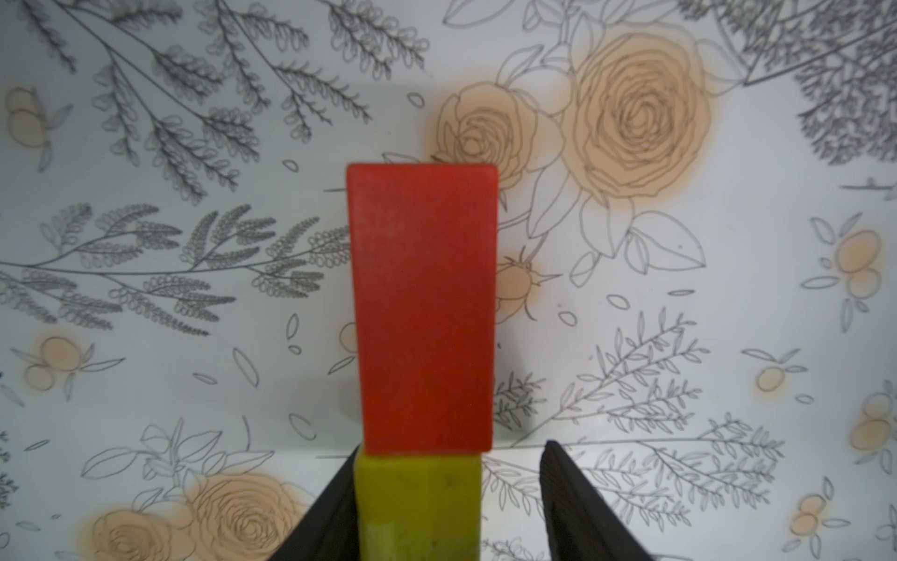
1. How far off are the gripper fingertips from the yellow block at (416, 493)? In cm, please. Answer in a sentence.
The Euclidean distance from the gripper fingertips to the yellow block at (416, 493) is 2.5 centimeters.
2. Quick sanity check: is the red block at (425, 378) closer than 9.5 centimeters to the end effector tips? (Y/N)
Y.
